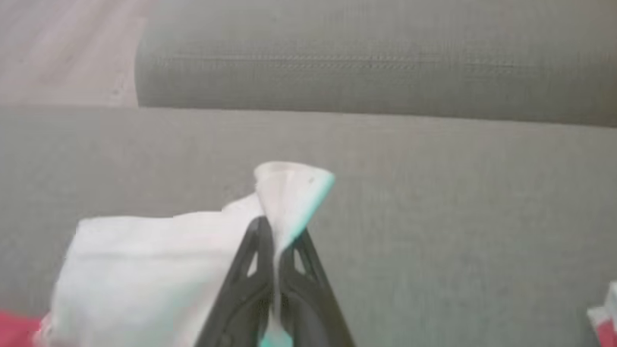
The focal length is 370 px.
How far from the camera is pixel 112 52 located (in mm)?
1036

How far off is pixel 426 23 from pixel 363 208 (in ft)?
0.801

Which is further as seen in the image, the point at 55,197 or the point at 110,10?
the point at 110,10

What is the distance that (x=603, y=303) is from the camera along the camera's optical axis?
0.614ft

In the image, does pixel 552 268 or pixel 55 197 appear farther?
pixel 55 197

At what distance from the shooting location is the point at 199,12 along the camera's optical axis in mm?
431

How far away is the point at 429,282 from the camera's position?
0.640 feet

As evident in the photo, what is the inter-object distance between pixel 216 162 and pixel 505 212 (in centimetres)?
18.3

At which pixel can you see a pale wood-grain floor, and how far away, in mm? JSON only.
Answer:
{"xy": [13, 30], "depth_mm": 1166}

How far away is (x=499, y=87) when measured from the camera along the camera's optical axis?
376mm

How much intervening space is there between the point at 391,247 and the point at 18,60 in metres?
1.310

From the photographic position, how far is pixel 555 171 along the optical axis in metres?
0.248

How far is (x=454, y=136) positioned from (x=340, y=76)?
0.152 m

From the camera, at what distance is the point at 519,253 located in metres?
0.205

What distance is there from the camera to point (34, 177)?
0.256m

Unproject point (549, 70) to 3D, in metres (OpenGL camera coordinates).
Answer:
(0.221, 0.095, -0.368)

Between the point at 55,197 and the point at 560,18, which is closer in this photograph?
the point at 55,197

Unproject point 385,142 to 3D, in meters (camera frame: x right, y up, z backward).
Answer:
(0.054, 0.022, -0.274)
